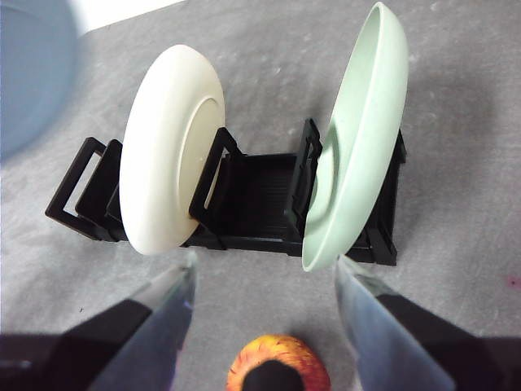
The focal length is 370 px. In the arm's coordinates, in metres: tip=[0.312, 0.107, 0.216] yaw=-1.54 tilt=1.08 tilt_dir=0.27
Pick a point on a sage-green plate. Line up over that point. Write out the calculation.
Sage-green plate: at (366, 117)
Where the gripper would land: (368, 378)
Error right in the picture ≈ 0.046 m
Error up in the picture ≈ 0.086 m
Picture right, in the arm's axes = (cos(yaw), sin(yaw)) = (cos(-1.54), sin(-1.54)) = (0.031, -1.000)
Picture up, in the arm's axes = (-sin(yaw), cos(yaw)) = (1.000, 0.031)
Move = error right × picture right + error up × picture up = 0.046 × (0.031, -1.000) + 0.086 × (1.000, 0.031) = (0.087, -0.043) m
Target = tip + move = (0.312, 0.107) + (0.087, -0.043) = (0.399, 0.064) m
Length of the move = √(0.087² + (-0.043)²) = 0.097 m
Already lined up (within 0.02 m)? 0.097 ≥ 0.02, so no
